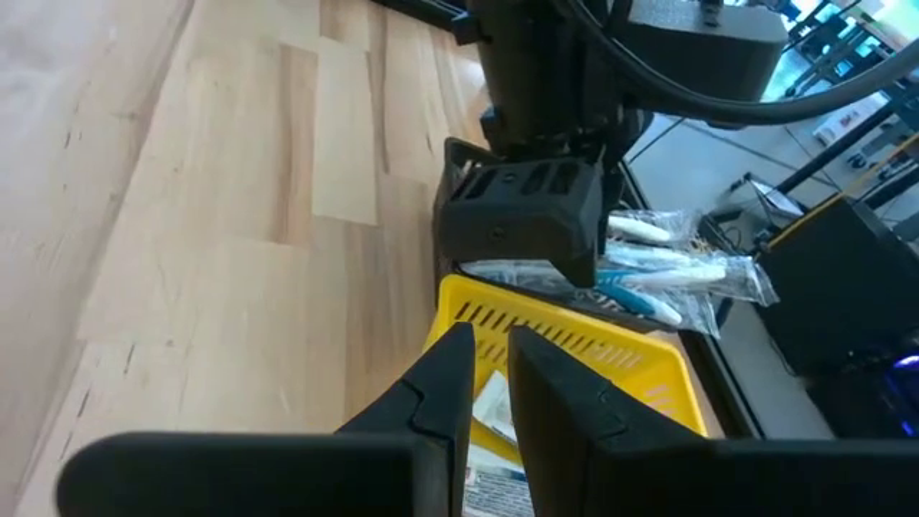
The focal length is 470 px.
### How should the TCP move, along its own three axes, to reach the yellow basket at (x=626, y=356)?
Right 8.8 cm; down 9.1 cm; forward 13.8 cm.

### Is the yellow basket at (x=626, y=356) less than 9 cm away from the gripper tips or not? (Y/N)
N.

